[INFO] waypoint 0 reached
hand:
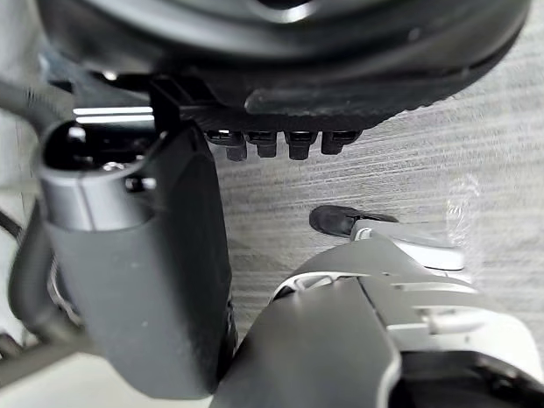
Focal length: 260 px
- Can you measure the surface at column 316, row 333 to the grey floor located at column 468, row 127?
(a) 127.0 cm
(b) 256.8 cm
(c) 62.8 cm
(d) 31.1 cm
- c
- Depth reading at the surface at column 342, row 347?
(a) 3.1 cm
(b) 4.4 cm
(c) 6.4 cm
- c
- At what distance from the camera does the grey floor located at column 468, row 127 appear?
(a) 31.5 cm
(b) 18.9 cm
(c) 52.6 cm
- c
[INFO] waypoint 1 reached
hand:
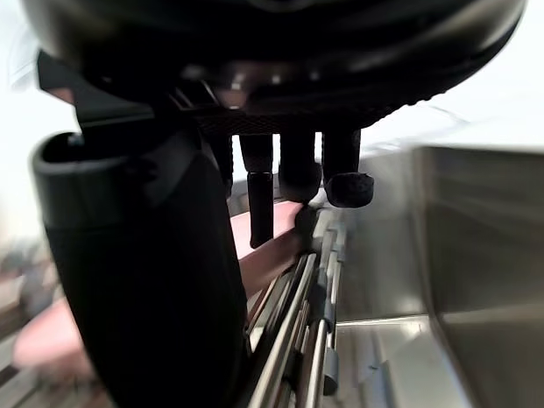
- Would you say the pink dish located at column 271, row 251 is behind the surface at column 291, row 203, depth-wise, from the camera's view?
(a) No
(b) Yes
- a
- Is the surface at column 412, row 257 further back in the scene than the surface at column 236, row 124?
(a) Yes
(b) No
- a
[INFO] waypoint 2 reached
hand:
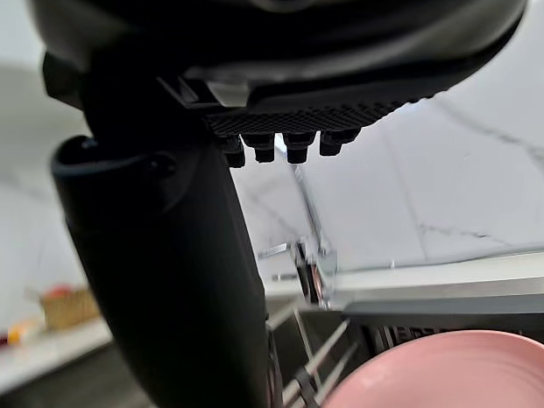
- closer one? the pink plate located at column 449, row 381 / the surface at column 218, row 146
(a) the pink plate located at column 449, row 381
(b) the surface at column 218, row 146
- b
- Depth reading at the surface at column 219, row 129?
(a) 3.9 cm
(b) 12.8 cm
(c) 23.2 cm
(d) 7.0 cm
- d
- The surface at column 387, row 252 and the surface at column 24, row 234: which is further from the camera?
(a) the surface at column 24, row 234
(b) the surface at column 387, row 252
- a
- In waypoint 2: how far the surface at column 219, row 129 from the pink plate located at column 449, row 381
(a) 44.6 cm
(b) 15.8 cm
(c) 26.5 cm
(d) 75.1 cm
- c
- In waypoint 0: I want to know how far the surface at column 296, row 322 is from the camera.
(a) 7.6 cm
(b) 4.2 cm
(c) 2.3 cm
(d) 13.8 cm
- a
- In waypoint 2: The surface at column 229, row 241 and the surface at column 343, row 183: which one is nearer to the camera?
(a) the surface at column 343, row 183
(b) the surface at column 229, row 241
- b
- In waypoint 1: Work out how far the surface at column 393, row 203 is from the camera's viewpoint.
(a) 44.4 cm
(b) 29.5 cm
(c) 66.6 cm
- b
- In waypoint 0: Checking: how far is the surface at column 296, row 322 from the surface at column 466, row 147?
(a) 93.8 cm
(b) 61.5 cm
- b
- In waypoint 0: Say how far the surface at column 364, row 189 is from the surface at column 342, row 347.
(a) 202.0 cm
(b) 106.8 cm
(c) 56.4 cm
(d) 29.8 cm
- c
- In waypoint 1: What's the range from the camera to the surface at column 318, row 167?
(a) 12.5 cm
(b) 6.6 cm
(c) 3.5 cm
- a
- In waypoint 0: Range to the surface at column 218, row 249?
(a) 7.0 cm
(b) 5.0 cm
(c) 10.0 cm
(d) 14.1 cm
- a
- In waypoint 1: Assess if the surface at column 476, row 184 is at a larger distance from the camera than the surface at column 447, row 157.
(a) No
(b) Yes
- a
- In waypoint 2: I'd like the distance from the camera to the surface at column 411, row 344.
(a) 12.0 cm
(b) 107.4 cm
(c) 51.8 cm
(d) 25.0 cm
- d
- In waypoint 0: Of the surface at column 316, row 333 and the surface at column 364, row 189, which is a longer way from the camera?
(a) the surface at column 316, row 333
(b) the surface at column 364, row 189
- b
